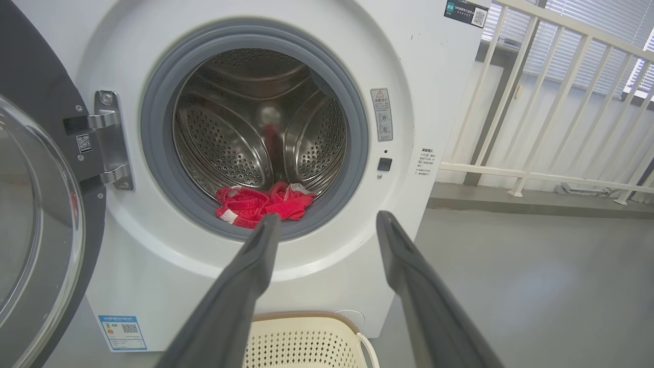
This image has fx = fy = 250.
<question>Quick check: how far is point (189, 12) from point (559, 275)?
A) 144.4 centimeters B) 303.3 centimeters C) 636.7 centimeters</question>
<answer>A)</answer>
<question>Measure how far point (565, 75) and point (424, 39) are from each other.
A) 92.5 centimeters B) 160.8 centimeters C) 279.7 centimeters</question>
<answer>B)</answer>
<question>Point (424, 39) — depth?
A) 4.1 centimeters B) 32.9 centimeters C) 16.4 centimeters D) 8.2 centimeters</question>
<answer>B)</answer>
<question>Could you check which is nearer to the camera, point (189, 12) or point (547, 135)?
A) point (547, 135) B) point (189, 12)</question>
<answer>B)</answer>
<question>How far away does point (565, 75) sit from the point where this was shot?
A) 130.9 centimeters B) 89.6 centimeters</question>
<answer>A)</answer>
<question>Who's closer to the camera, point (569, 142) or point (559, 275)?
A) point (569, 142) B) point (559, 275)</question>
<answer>B)</answer>
